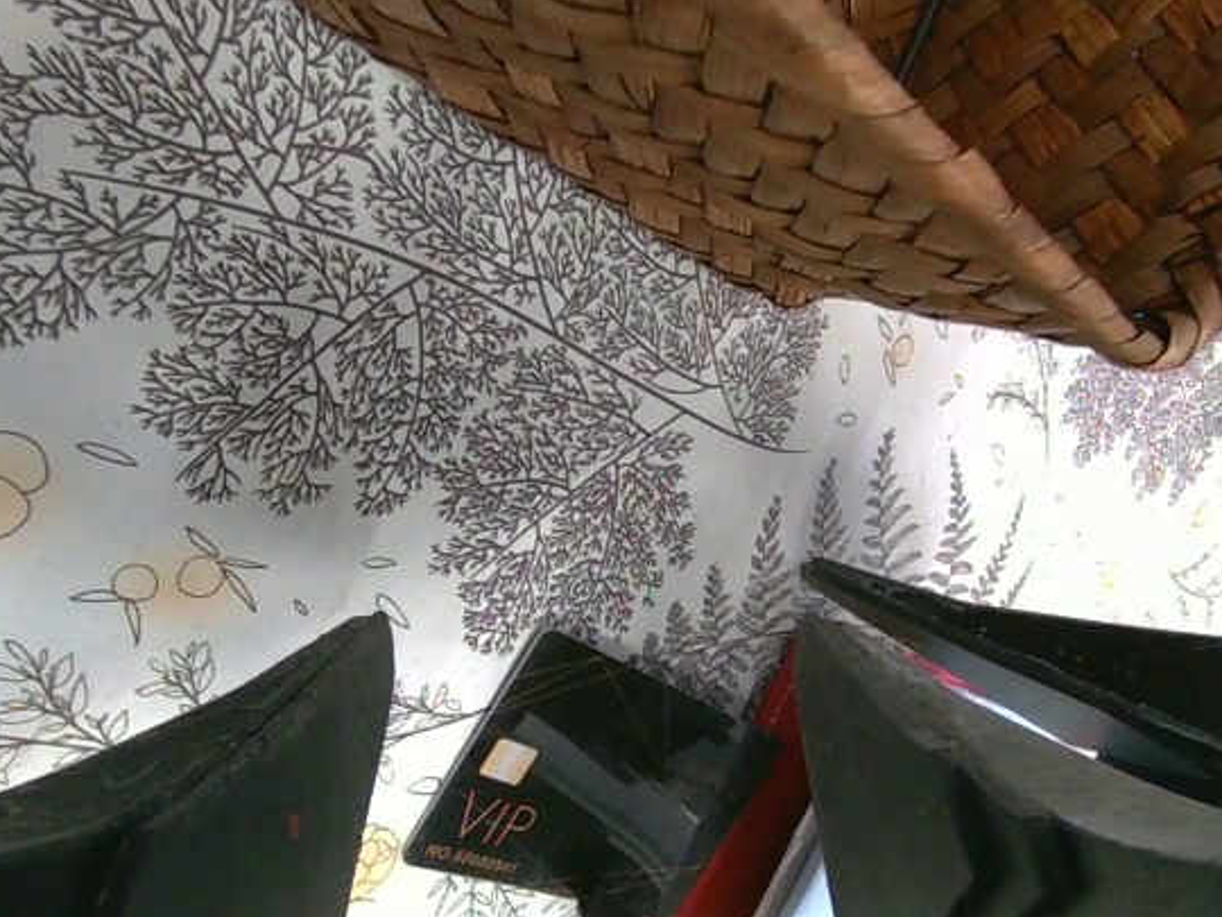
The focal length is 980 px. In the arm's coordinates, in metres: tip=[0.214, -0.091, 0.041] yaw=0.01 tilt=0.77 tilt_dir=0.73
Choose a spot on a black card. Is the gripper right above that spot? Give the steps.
Black card: pixel (603, 777)
Where the gripper would land: (487, 563)
Gap right in the picture ≈ 0.026 m
Gap up in the picture ≈ -0.058 m
Picture right, in the arm's axes = (cos(yaw), sin(yaw)) = (cos(0.01), sin(0.01)) = (1.000, 0.010)
Picture up, in the arm's axes = (-sin(yaw), cos(yaw)) = (-0.010, 1.000)
Move = gap right * picture right + gap up * picture up = 0.026 * (1.000, 0.010) + (-0.058) * (-0.010, 1.000) = (0.027, -0.058) m
New position = tip + move = (0.214, -0.091) + (0.027, -0.058) = (0.241, -0.149) m
Length of the move = sqrt(0.027^2 + (-0.058)^2) = 0.064 m
Lined up (within 0.02 m)? 0.064 >= 0.02, so no
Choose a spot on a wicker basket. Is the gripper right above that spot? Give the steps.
Wicker basket: pixel (928, 225)
Where the gripper would land: (487, 563)
Gap right in the picture ≈ 0.020 m
Gap up in the picture ≈ 0.064 m
Picture right, in the arm's axes = (cos(yaw), sin(yaw)) = (cos(0.01), sin(0.01)) = (1.000, 0.010)
Picture up, in the arm's axes = (-sin(yaw), cos(yaw)) = (-0.010, 1.000)
Move = gap right * picture right + gap up * picture up = 0.020 * (1.000, 0.010) + 0.064 * (-0.010, 1.000) = (0.019, 0.064) m
New position = tip + move = (0.214, -0.091) + (0.019, 0.064) = (0.233, -0.027) m
Length of the move = sqrt(0.019^2 + 0.064^2) = 0.067 m
Lined up (within 0.02 m)? 0.067 >= 0.02, so no
